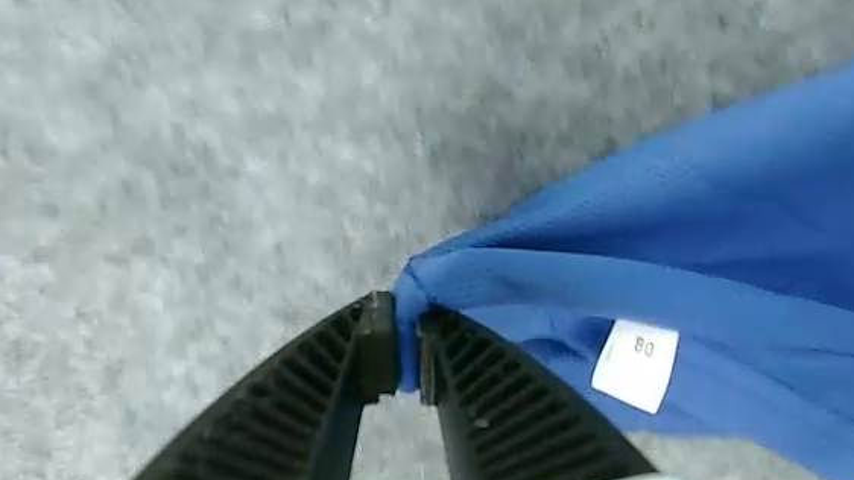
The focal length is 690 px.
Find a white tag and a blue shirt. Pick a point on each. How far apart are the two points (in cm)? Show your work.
White tag: pixel (635, 365), depth ≈ 15.9 cm
Blue shirt: pixel (736, 227), depth ≈ 14.7 cm
Gap across the image ≈ 3.7 cm
Depth gap = 15.9 − 14.7 = 1.2 cm
Distance = √(gap across the image² + depth gap²) = √(3.7² + 1.2²) = 3.9 cm
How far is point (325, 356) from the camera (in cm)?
10.7
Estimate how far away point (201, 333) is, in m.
0.173
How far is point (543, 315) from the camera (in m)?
0.157
